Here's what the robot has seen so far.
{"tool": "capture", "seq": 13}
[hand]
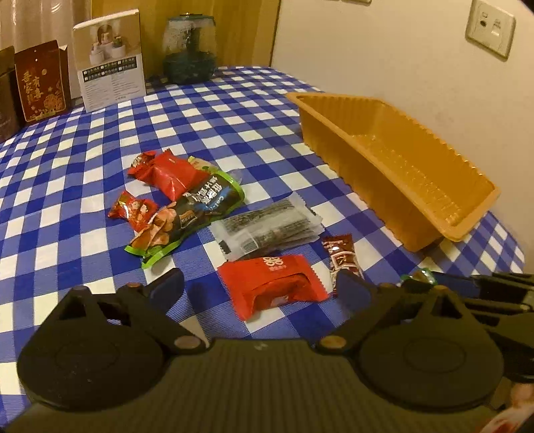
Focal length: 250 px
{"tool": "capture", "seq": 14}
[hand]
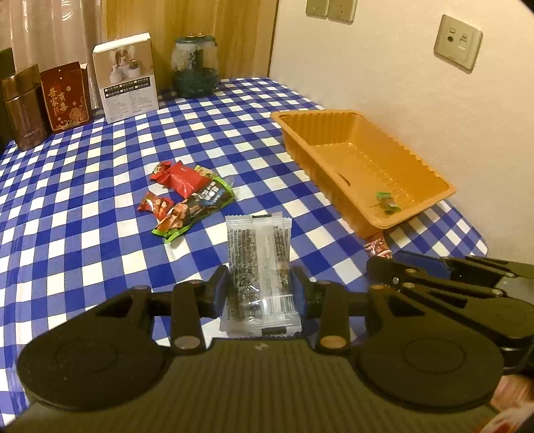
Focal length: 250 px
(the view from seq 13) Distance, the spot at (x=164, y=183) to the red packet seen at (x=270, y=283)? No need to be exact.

approximately 0.14 m

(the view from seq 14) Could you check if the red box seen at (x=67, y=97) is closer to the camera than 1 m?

yes

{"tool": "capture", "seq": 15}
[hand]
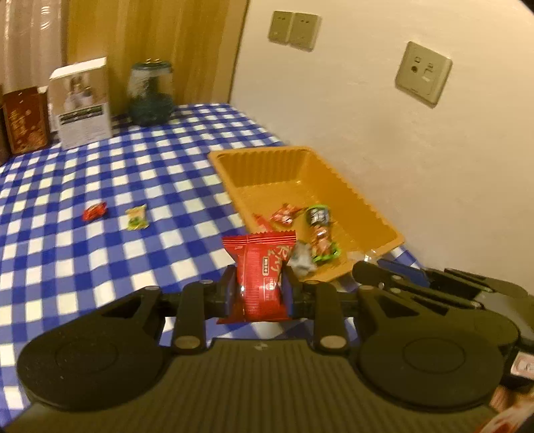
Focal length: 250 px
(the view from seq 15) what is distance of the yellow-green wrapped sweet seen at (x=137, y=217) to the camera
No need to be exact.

approximately 0.34 m

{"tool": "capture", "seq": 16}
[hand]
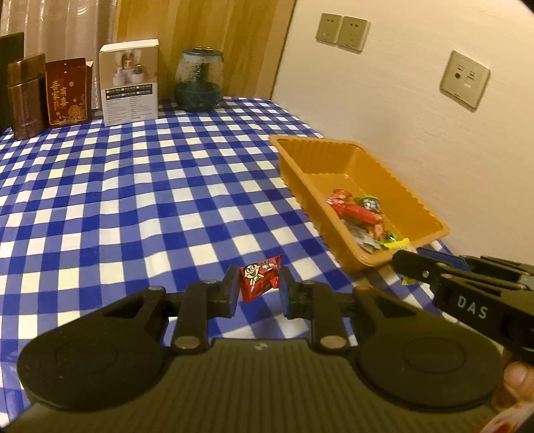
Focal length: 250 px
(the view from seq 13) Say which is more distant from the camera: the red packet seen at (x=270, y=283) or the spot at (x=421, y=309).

the red packet seen at (x=270, y=283)

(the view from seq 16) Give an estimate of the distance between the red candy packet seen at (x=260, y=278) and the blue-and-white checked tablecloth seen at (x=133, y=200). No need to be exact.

approximately 0.26 m

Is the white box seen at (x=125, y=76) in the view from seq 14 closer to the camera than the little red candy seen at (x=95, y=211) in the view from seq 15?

no

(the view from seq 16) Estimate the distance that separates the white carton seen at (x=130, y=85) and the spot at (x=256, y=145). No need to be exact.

approximately 0.32 m

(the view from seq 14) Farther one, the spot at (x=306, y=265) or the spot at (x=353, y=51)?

the spot at (x=353, y=51)

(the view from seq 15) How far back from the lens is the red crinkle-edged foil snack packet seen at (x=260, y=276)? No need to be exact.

approximately 0.14 m

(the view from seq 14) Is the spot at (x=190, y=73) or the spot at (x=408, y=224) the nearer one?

the spot at (x=408, y=224)

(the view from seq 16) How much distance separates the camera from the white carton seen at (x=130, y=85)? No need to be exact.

approximately 0.44 m

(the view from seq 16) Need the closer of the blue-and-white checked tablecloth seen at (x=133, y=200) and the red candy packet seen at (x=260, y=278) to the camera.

the red candy packet

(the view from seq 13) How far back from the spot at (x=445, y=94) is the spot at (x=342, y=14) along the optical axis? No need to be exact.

approximately 0.10 m

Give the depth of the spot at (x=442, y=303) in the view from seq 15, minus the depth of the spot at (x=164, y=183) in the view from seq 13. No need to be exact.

-0.12 m

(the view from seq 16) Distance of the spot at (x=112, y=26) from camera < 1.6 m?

yes

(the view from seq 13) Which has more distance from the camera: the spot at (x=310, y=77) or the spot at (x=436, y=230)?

the spot at (x=310, y=77)

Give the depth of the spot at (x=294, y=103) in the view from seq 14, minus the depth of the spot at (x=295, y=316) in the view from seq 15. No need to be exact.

0.52 m

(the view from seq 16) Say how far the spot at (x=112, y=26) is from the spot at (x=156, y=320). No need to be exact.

approximately 1.54 m

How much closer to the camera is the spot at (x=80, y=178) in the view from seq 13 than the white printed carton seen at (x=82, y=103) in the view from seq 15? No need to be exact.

0.16 m

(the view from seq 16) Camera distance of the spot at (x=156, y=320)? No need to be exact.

approximately 0.07 m

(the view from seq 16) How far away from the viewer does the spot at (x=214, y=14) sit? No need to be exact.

approximately 0.52 m

